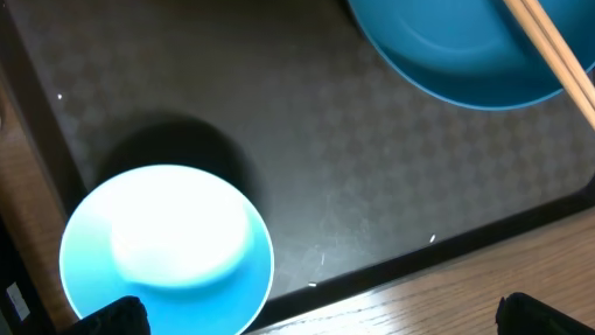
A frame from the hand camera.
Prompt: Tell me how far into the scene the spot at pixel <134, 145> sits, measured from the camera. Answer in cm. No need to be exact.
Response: The camera is 26 cm from the spot at pixel <134, 145>.

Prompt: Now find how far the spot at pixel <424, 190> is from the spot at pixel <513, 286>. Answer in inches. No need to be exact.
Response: Somewhere around 5 in.

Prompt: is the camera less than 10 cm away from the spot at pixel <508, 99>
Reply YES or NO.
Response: NO.

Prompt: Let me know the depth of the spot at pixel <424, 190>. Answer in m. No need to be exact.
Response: That's 0.28 m.

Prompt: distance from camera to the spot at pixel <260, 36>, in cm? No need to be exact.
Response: Roughly 26 cm from the viewpoint.

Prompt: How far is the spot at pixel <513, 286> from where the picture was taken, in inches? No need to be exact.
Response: 12 in.

